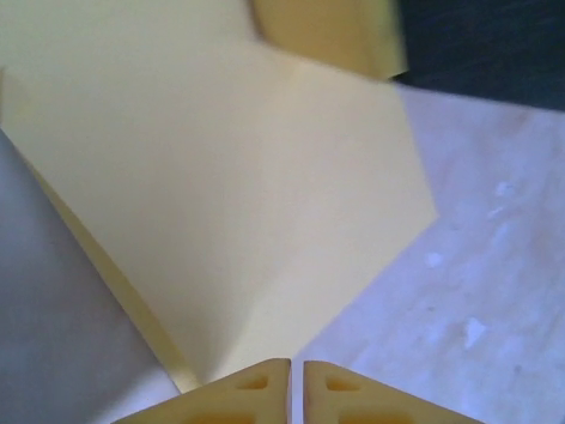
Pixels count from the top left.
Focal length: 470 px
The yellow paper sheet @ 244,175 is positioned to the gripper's left.
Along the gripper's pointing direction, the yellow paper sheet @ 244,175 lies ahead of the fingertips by 37 millimetres.
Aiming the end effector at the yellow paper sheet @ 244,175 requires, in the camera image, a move up.
